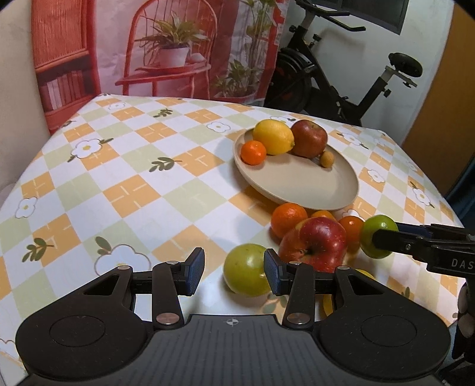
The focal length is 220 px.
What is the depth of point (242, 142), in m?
0.34
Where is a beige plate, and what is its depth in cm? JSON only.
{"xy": [286, 177], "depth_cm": 31.1}
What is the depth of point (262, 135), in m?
0.32
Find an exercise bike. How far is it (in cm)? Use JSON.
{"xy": [291, 91], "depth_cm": 128.6}
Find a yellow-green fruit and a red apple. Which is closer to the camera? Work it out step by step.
Yellow-green fruit: pixel (274, 134), depth ~ 30.9 cm
Red apple: pixel (317, 241), depth ~ 17.2 cm
Comparison: 17.2 < 30.9
Answer: red apple
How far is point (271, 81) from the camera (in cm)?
132.4
